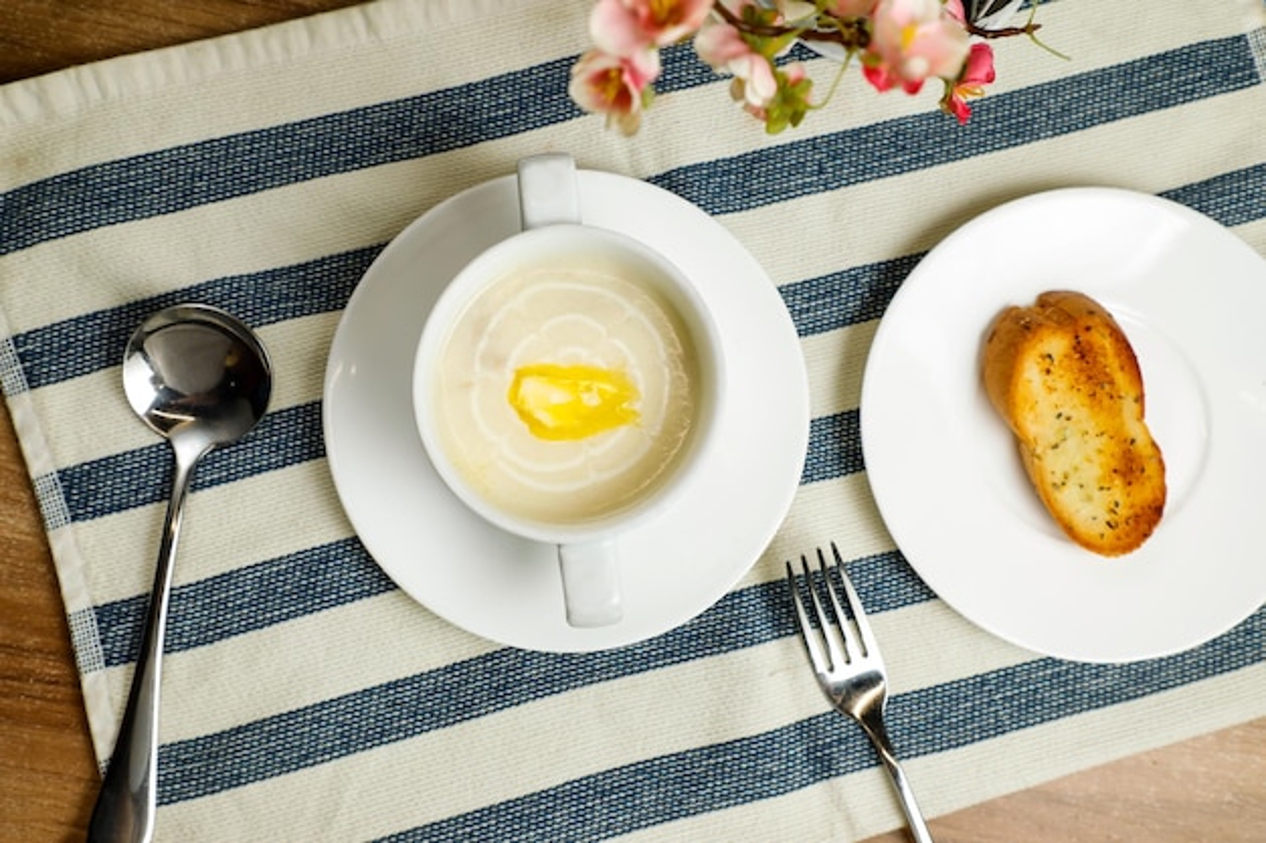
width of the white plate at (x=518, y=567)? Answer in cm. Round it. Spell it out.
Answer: Seventeen centimetres.
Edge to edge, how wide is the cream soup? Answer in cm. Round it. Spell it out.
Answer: Nine centimetres.
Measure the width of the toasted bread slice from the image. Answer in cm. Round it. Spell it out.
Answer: Five centimetres.
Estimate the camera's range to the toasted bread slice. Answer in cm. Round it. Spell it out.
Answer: Sixty-six centimetres.
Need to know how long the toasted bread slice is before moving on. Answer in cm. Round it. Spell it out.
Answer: Nine centimetres.
